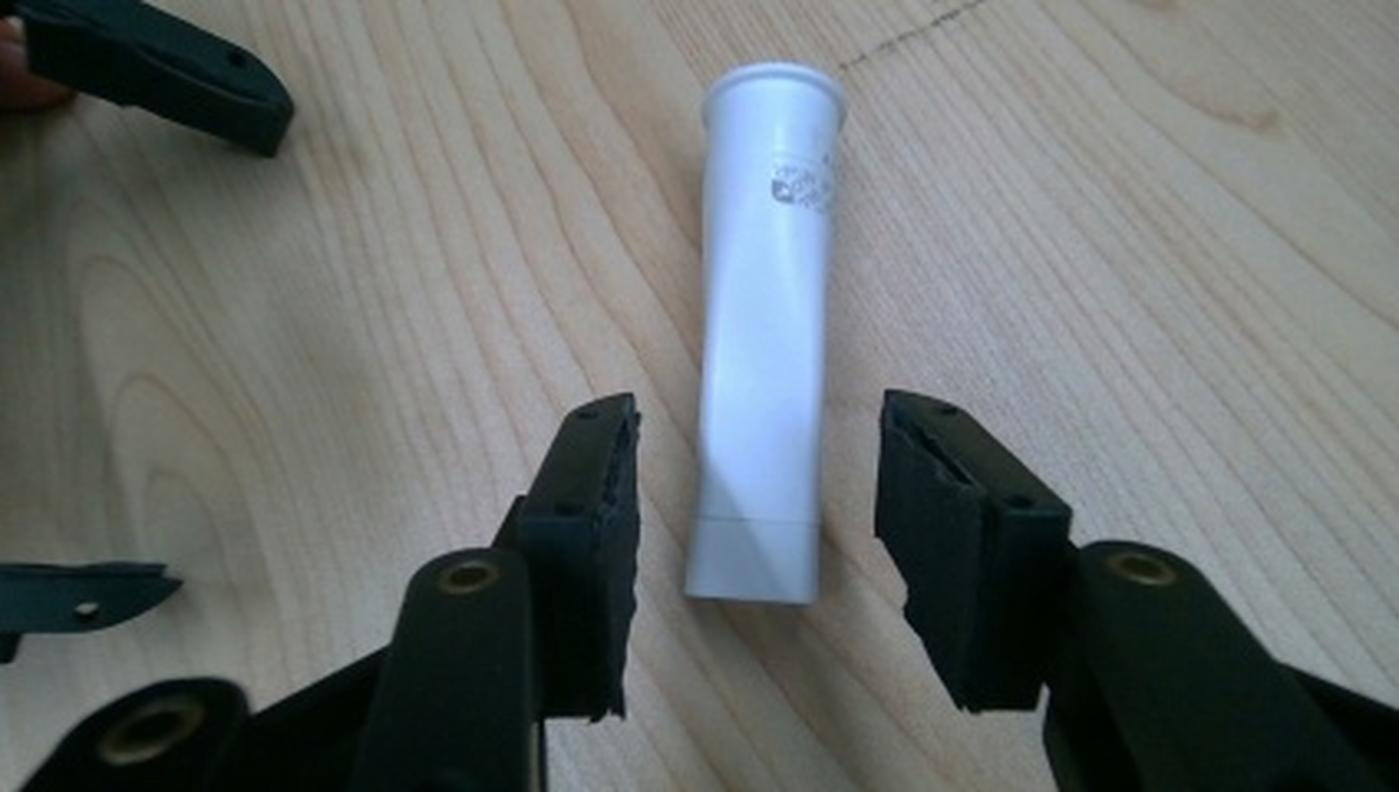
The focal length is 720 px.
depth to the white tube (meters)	0.119
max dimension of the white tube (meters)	0.087
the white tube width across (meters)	0.018
